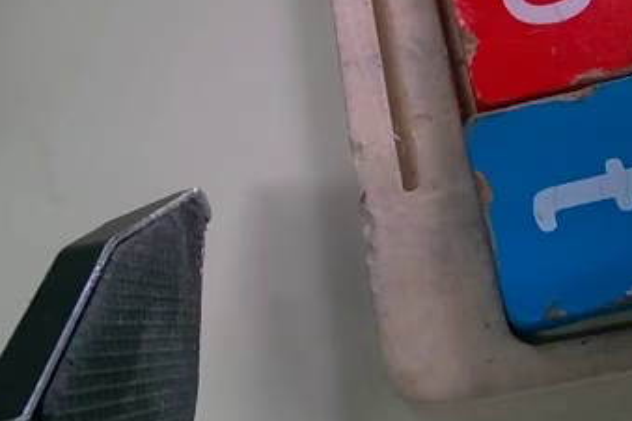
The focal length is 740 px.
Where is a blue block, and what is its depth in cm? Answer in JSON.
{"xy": [601, 202], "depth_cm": 9.9}
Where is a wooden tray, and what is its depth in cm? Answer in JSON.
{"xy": [452, 351], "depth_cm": 9.8}
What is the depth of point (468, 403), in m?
0.097
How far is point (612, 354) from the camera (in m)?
0.096
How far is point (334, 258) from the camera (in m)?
0.114
